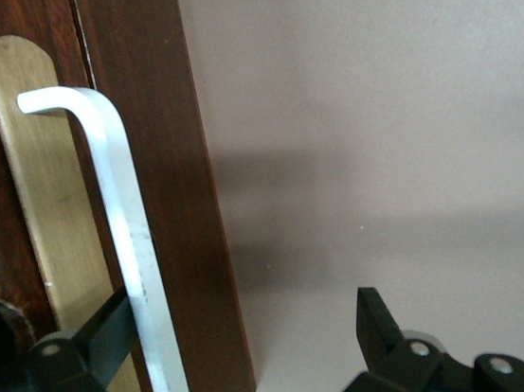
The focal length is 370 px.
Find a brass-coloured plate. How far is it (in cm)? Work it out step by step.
Pixel: (37, 212)
Edges: (16, 188), (80, 170)
Span in the image = sqrt((80 - 16)^2 + (188 - 170)^2) = 66 px
True span: about 2.5 cm
Distance from the camera = focal length * true span / span in the image = 370 * 2.5 / 66 = 14.0 cm
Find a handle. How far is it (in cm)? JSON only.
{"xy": [122, 222], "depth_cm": 12.5}
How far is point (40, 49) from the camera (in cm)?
14.3
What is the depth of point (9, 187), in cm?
12.6
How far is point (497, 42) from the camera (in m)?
0.223
